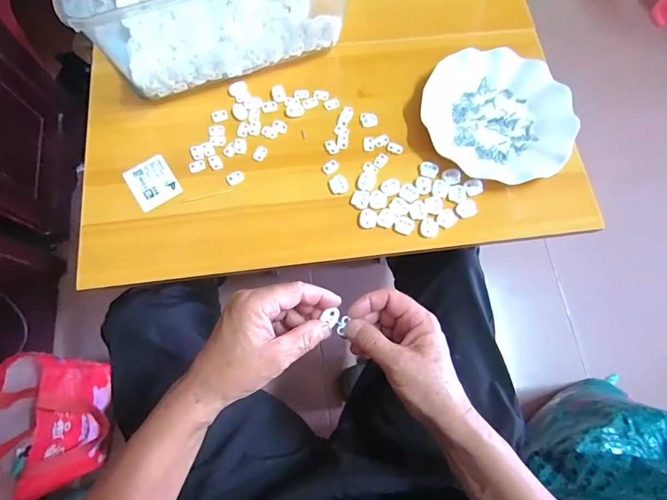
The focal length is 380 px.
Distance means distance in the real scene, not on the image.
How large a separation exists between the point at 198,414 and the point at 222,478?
0.163m

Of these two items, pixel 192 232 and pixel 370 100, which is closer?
pixel 192 232

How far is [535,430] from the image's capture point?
70.9 cm

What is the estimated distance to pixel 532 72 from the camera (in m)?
0.488

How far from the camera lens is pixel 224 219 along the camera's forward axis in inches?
16.97

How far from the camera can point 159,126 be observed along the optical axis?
0.470m

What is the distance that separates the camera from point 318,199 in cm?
44.6

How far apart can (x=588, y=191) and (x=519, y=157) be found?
89 millimetres

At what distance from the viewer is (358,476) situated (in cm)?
41.9

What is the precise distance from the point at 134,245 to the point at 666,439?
2.678 ft

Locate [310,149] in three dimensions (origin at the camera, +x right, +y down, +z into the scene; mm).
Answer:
(-28, -123, 467)

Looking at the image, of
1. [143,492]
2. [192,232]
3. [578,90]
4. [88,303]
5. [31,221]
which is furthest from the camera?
[578,90]

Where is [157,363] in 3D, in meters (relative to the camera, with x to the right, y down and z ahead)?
(-0.213, 0.137, 0.462)

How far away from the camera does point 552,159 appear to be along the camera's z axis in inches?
17.59

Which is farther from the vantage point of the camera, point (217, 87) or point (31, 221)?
point (31, 221)

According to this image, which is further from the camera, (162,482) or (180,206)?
(180,206)

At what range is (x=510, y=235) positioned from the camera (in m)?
0.461

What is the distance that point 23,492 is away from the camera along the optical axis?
1.935 feet

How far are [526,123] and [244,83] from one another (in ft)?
1.182

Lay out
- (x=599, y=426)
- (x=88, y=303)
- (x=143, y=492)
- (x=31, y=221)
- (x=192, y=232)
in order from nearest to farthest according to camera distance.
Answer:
(x=143, y=492)
(x=192, y=232)
(x=599, y=426)
(x=31, y=221)
(x=88, y=303)

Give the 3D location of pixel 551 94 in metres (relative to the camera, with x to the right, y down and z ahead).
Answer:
(0.271, -0.194, 0.475)

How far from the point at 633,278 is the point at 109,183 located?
1.669 meters

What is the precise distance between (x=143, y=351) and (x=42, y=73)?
0.809 meters
